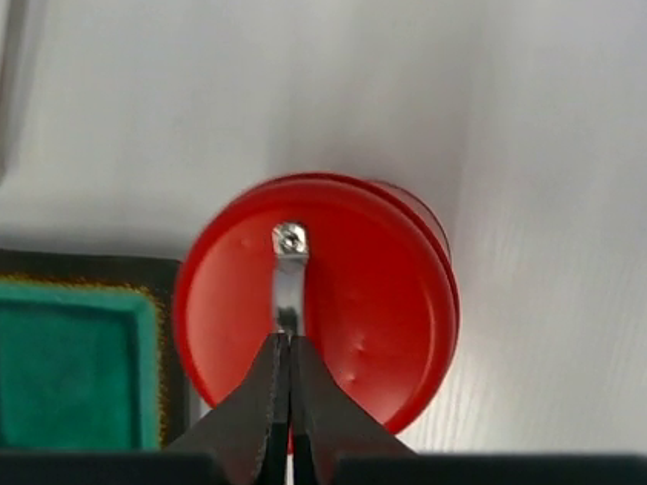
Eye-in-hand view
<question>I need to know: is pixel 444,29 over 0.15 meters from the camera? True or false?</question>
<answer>True</answer>
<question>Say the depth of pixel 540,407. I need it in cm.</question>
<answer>36.2 centimeters</answer>
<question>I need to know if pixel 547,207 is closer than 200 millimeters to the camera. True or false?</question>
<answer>False</answer>
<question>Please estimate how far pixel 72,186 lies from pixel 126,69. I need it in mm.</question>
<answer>88 millimeters</answer>
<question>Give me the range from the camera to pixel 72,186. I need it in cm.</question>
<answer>41.0 centimeters</answer>
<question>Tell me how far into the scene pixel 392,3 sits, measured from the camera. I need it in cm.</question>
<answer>35.7 centimeters</answer>
